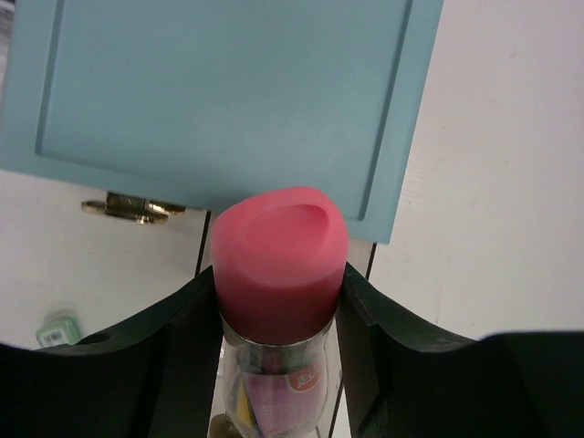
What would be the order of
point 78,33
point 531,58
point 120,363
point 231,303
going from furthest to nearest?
point 531,58, point 78,33, point 231,303, point 120,363

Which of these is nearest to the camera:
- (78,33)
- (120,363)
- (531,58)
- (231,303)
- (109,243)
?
(120,363)

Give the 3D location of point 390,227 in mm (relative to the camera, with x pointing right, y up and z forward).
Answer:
(43, -3, 160)

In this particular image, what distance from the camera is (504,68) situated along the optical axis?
318mm

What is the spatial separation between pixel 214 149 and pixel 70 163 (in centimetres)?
5.5

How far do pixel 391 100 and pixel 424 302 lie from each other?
230 millimetres

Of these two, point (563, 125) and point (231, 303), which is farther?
point (563, 125)

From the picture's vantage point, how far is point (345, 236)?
4.78 inches

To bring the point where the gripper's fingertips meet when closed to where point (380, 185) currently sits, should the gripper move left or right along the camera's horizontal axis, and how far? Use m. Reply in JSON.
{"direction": "right", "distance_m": 0.043}

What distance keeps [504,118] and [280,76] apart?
264 millimetres

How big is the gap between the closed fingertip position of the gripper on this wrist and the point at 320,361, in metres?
0.039

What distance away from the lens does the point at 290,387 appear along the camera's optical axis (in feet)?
0.436

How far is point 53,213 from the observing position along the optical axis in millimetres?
275

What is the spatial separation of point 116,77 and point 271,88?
61mm

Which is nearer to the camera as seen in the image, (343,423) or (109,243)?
(109,243)

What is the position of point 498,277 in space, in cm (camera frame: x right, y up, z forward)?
(19.4, -5.3, 33.9)

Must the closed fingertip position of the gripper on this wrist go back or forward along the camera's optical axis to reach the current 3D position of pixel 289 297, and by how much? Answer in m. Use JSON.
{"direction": "back", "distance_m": 0.039}

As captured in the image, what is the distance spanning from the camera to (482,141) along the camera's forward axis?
1.056ft

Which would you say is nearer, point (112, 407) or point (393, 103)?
point (112, 407)

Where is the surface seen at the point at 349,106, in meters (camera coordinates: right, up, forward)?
(0.024, 0.049, 0.153)

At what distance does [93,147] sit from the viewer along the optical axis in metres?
0.140

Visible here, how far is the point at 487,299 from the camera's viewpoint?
1.115ft

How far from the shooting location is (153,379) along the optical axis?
69mm

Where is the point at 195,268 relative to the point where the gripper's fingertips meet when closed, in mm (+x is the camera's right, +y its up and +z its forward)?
(-75, -19, 147)

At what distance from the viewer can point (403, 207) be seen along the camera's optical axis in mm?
317

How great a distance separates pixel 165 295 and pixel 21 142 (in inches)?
7.25

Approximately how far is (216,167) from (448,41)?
0.869ft
